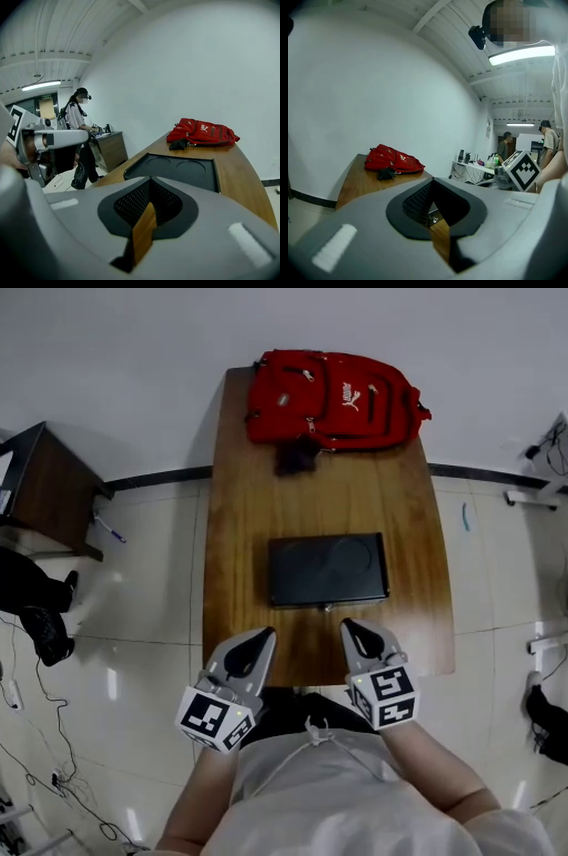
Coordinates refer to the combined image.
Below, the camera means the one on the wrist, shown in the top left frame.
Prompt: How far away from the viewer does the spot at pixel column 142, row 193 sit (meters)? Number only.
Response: 0.088

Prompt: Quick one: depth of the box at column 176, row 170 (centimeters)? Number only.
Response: 20.7

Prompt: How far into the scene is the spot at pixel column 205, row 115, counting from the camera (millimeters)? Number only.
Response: 622

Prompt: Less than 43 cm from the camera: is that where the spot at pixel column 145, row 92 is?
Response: no

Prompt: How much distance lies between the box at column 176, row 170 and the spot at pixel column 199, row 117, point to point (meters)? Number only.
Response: 0.734

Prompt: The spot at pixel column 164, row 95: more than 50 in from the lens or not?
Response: no

